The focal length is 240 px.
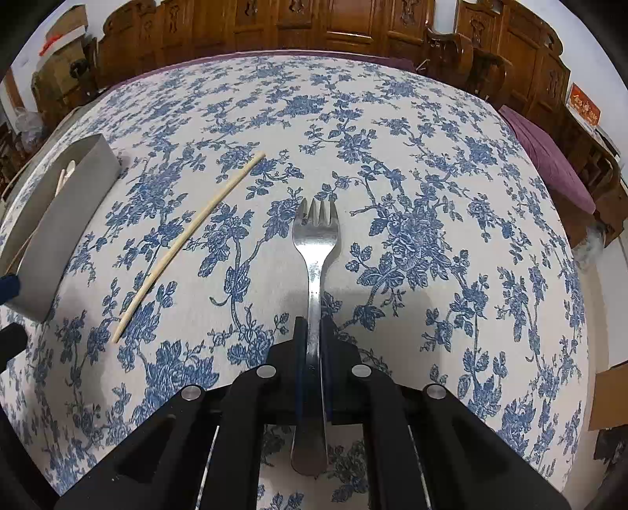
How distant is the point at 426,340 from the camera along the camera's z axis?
0.423 ft

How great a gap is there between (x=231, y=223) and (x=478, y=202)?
21.6cm

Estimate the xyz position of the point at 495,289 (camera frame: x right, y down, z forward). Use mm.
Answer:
(139, 19, 144)

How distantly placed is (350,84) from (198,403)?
0.402 m

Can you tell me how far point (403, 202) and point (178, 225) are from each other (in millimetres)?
175

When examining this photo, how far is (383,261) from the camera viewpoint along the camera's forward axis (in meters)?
0.153

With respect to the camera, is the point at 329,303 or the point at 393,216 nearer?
the point at 329,303

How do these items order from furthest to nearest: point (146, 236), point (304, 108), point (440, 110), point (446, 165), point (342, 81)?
1. point (342, 81)
2. point (440, 110)
3. point (304, 108)
4. point (446, 165)
5. point (146, 236)

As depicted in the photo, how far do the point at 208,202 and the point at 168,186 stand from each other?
0.055 metres

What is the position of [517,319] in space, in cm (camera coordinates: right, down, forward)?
(15.7, 4.2, 13.3)

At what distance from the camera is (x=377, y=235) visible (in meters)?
0.162

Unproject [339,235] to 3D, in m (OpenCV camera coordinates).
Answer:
(0.018, -0.020, 0.161)

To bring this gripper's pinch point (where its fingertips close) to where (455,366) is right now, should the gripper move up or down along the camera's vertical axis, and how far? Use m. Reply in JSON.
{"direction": "down", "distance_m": 0.026}

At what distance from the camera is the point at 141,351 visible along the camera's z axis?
120mm

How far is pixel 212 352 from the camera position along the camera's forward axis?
124 millimetres

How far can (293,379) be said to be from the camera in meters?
0.079

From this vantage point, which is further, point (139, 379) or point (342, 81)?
point (342, 81)

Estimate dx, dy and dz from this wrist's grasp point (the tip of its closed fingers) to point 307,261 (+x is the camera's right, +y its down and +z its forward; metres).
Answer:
(-0.004, -0.038, 0.013)

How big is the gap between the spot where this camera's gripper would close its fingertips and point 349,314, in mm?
23

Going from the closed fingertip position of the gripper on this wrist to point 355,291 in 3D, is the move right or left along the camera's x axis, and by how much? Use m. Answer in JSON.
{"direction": "right", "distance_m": 0.024}

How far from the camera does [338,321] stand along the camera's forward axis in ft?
0.442

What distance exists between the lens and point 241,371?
120 mm

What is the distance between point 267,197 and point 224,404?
14.7cm

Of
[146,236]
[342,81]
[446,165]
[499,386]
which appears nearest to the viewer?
[499,386]

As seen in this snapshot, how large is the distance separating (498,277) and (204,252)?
0.220 m

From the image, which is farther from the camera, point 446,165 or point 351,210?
point 446,165

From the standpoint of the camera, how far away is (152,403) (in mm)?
105
